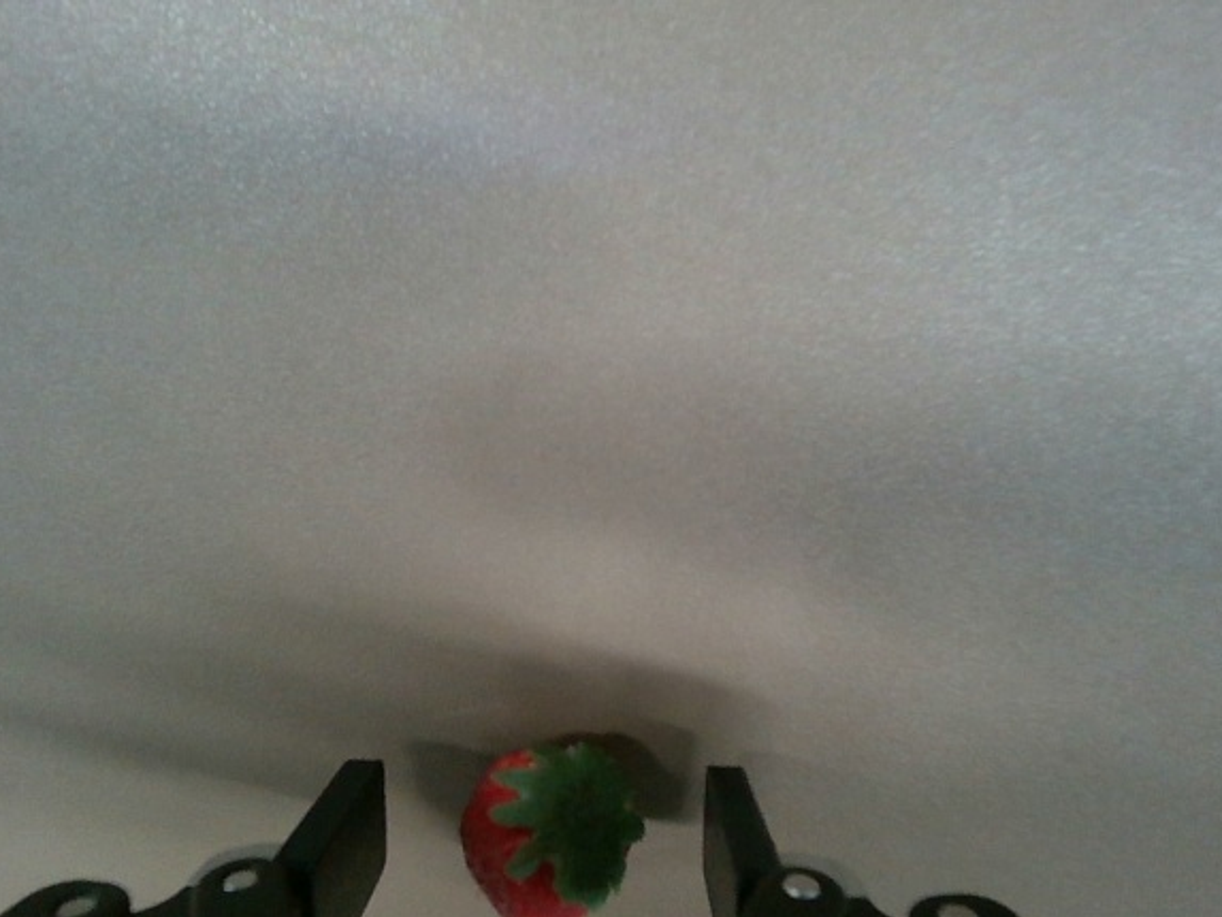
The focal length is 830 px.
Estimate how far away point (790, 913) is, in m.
0.107
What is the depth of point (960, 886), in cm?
16.2
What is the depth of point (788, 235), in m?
0.126
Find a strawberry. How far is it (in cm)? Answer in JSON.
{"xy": [553, 826], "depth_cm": 14.3}
